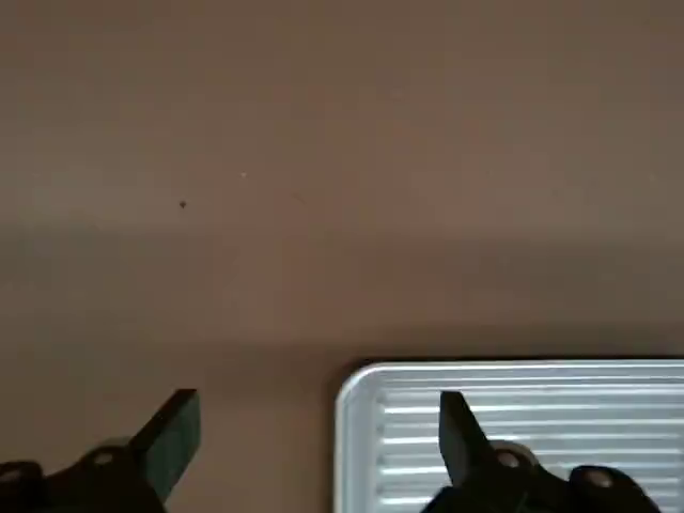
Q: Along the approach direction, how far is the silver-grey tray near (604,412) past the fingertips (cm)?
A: 10.5
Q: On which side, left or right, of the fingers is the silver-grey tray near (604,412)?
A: right
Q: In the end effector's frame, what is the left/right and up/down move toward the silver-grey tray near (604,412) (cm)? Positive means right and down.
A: [17.4, 5.9]
